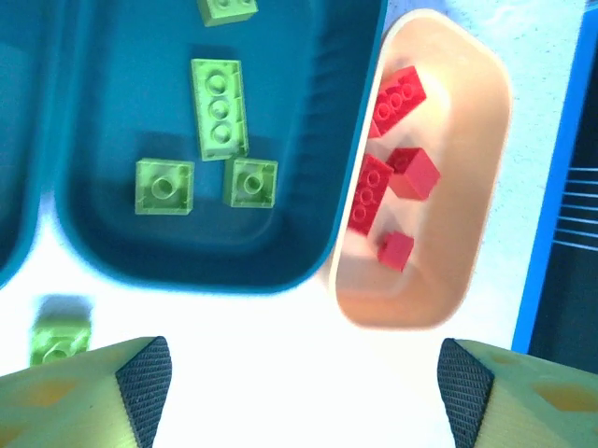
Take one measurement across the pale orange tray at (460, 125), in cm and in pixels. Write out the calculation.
Actual size ≈ 24.2 cm
Edges: (383, 326), (461, 29)
Apparent size = √((461 - 383)² + (326 - 29)²) = 307 px
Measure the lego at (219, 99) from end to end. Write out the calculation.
Actual size ≈ 6.4 cm
Edges: (215, 59), (225, 159)
Apparent size = √((225 - 215)² + (159 - 59)²) = 100 px
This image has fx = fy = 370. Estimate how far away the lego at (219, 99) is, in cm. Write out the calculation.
Depth = focal length × actual size / apparent size = 370 × 6.4 / 100 = 23.7 cm
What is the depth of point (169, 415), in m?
0.28
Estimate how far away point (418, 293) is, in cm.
36.0
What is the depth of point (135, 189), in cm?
21.6
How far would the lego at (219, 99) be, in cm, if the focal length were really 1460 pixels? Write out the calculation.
Depth = focal length × actual size / apparent size = 1460 × 6.4 / 100 = 93.4 cm
